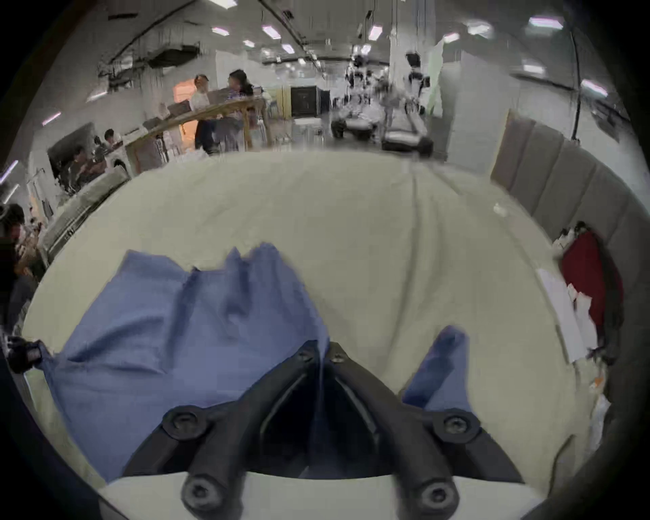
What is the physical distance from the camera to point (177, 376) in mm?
135

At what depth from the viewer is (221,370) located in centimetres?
14.6

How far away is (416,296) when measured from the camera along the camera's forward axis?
0.802 feet

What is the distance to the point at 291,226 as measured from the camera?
1.133ft

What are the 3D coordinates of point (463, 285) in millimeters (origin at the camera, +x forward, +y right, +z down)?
(256, 222, 40)

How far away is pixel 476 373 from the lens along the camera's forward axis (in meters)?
0.159

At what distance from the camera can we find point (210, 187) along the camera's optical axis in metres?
0.497

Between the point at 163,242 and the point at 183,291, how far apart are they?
0.689 ft

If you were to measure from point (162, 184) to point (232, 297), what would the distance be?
789mm

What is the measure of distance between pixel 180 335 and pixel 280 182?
1.441ft

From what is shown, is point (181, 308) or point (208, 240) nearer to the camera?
point (181, 308)

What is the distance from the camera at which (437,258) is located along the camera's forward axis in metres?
0.297

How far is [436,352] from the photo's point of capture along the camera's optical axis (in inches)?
7.23

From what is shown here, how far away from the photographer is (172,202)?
0.454 meters

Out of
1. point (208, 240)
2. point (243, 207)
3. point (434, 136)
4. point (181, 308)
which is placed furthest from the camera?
point (434, 136)

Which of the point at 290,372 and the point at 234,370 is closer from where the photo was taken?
the point at 290,372

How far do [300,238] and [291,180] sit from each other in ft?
0.841

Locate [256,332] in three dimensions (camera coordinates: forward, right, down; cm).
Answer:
(17.7, -6.9, 7.3)

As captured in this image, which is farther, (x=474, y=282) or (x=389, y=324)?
(x=474, y=282)

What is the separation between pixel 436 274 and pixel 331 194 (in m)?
0.291

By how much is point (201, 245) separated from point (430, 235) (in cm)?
43.5

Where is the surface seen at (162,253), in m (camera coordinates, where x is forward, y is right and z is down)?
(0.294, -0.322, -0.014)

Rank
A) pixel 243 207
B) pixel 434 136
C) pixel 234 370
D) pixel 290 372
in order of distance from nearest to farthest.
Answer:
pixel 290 372 < pixel 234 370 < pixel 243 207 < pixel 434 136
